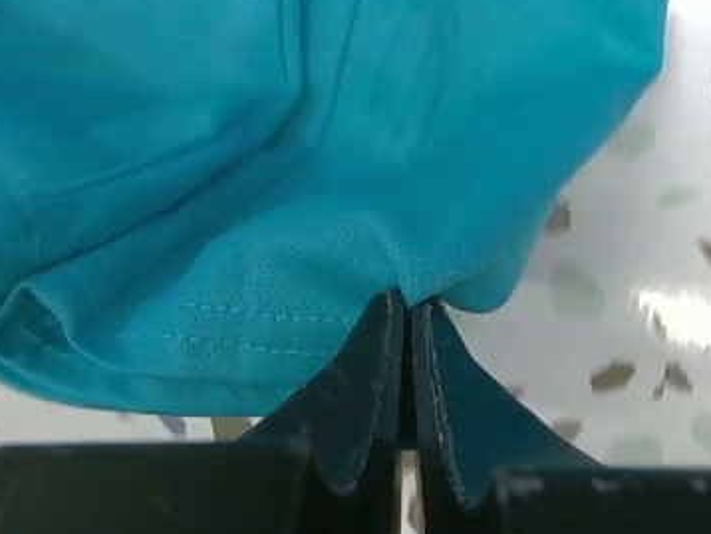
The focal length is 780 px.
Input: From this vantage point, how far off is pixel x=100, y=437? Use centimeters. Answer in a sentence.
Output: The distance from the camera to pixel x=100, y=437 is 27.6 cm.
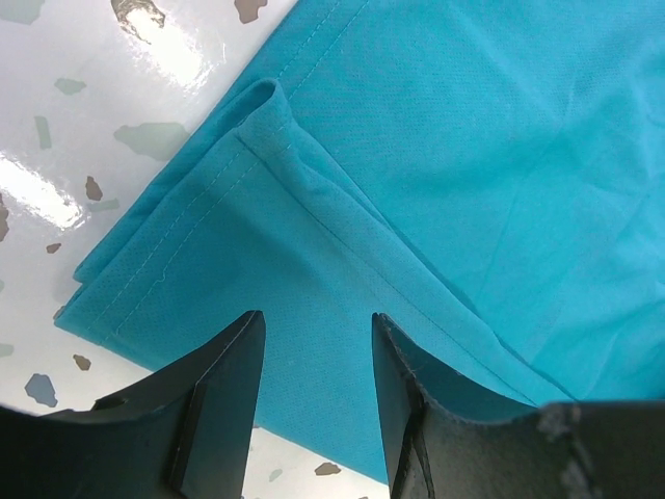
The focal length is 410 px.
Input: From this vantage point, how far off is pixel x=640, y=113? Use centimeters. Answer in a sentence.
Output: The distance from the camera to pixel x=640, y=113 is 22.1 cm.
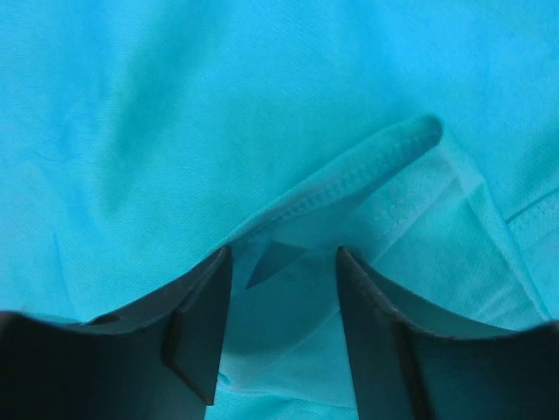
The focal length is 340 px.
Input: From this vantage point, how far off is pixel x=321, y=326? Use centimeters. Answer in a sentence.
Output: The distance from the camera to pixel x=321, y=326 is 16.1 cm.
